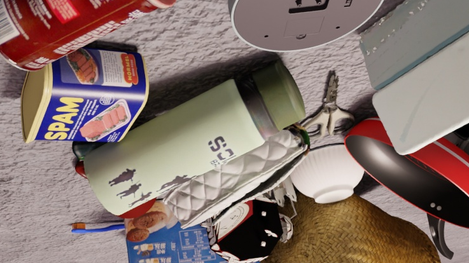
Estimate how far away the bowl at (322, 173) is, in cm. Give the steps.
Opposite edges: (345, 145), (303, 194)
Actual span across the view ≈ 9.8 cm
Span in the image = sqrt((345 - 303)^2 + (194 - 145)^2) = 65 px
Focal length ≈ 580 px
Distance = focal length * actual span / span in the image = 580 * 9.8 / 65 = 87.4 cm
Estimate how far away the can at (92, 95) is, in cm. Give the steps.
Opposite edges: (20, 93), (148, 93)
Actual span across the view ≈ 11.9 cm
Span in the image = 148 - 20 = 128 px
Distance = focal length * actual span / span in the image = 580 * 11.9 / 128 = 53.9 cm
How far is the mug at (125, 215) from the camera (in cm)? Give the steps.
Opposite edges: (74, 166), (152, 206)
Actual span across the view ≈ 11.0 cm
Span in the image = sqrt((152 - 74)^2 + (206 - 166)^2) = 88 px
Distance = focal length * actual span / span in the image = 580 * 11.0 / 88 = 72.5 cm
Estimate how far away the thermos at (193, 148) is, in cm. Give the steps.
Opposite edges: (92, 191), (296, 85)
Actual span across the view ≈ 24.1 cm
Span in the image = sqrt((296 - 92)^2 + (191 - 85)^2) = 230 px
Distance = focal length * actual span / span in the image = 580 * 24.1 / 230 = 60.8 cm
